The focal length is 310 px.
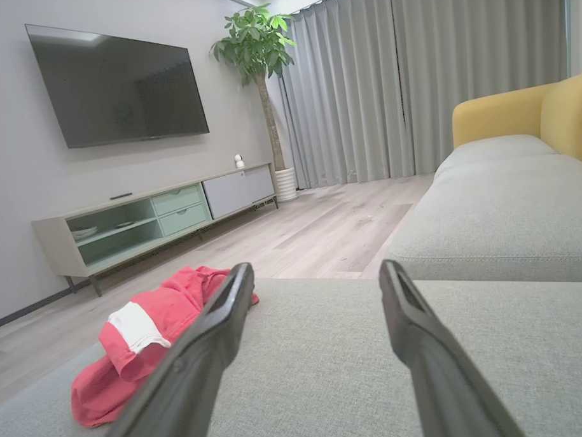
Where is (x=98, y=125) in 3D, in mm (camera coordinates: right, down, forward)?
(-1286, -617, 2228)

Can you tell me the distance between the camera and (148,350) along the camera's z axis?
321 millimetres

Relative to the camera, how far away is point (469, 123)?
2522 mm

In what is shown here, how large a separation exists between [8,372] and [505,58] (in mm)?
4205

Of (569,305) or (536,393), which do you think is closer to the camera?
(536,393)

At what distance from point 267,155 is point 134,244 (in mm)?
2090

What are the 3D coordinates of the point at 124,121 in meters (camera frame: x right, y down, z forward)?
(-1.187, -0.686, 2.380)

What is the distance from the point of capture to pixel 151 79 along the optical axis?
8.486 ft

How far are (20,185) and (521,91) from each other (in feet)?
11.279

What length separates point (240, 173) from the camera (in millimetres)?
2913

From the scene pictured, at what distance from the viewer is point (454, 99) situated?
10.666 ft

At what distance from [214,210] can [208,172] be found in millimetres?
651

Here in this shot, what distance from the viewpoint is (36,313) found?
186.4 cm

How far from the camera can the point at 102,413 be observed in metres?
0.311

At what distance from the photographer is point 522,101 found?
224.7 cm

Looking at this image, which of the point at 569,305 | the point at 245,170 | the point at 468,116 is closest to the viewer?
the point at 569,305

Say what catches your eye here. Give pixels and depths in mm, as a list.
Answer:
- garment [139, 343]: 321 mm
- TV cabinet [159, 221]: 2244 mm

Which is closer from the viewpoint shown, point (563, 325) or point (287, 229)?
point (563, 325)
